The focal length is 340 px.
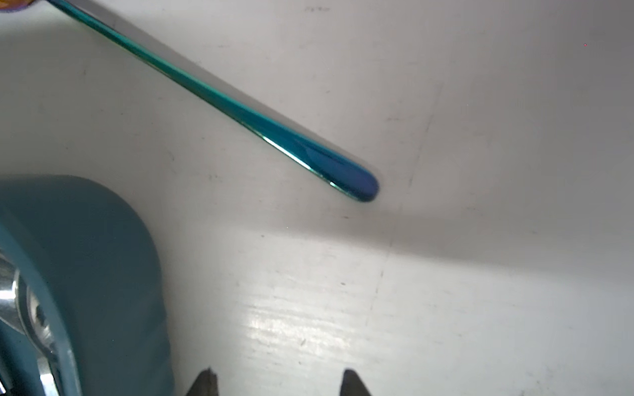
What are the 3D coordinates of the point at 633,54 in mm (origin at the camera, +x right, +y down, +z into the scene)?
(95, -41, 119)

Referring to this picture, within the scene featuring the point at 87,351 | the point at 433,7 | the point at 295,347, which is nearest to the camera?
the point at 87,351

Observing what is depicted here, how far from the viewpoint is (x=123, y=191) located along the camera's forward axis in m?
0.135

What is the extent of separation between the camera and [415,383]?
144 millimetres

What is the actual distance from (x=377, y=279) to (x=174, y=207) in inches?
3.42

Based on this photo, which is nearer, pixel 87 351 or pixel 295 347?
pixel 87 351

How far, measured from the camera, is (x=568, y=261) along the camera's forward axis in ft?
0.432

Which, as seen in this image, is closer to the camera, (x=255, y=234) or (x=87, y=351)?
(x=87, y=351)

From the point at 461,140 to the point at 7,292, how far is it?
0.618ft

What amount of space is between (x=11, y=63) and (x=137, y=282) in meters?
0.106

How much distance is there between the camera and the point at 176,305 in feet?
0.473

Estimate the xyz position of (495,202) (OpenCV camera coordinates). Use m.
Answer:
(0.061, 0.001, 0.129)

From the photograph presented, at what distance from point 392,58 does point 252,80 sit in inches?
1.95

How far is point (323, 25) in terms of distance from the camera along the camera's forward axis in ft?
0.396

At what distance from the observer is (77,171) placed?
0.441ft

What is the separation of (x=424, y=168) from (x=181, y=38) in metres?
0.101

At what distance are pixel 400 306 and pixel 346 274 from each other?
24mm

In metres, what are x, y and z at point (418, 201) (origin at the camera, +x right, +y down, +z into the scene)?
(0.036, 0.001, 0.131)

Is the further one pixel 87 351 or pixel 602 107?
pixel 602 107

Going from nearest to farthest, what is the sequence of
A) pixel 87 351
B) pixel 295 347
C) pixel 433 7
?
pixel 87 351, pixel 433 7, pixel 295 347

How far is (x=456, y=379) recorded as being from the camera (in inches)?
5.61

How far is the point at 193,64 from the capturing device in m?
0.124

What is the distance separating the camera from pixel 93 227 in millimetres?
104
